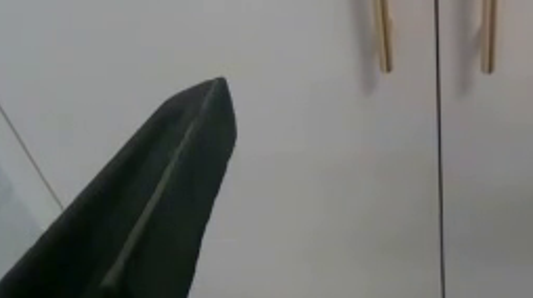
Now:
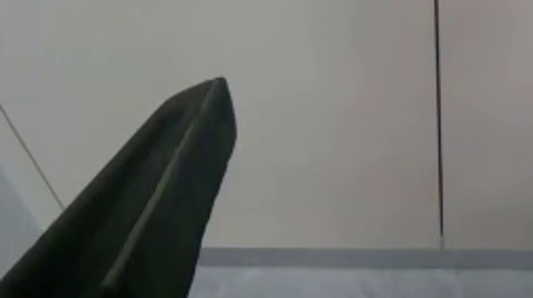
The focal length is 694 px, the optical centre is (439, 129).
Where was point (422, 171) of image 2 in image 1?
[426, 273]
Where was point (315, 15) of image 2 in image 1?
[339, 165]
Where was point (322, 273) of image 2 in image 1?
out of view
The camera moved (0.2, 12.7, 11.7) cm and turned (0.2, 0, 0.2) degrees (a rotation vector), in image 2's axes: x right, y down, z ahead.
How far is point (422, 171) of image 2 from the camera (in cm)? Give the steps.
In image 1: (426, 273)
Lens distortion: small
Corrected for the turn = (426, 273) rotated by (-0.2, 0, -0.2) degrees = (426, 276)
Shift in y = 276 - 171 = 105 px
Pixels from centre = 276 - 129 = 147 px
Depth = (focal length * move down - pixels from centre * move ahead) / shift = (694 * 12.7 - 147 * 11.7) / 105 = (8813.8 - 1719.9) / 105 = 7093.9 / 105 = 67.6 cm
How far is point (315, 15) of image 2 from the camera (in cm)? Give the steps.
In image 1: (339, 165)
Lens distortion: small
Corrected for the turn = (339, 165) rotated by (-0.2, 0, -0.2) degrees = (339, 168)
Shift in y = 168 - 15 = 153 px
Pixels from centre = 168 - 129 = 39 px
Depth = (focal length * move down - pixels from centre * move ahead) / shift = (694 * 12.7 - 39 * 11.7) / 153 = (8813.8 - 456.3) / 153 = 8357.5 / 153 = 54.6 cm
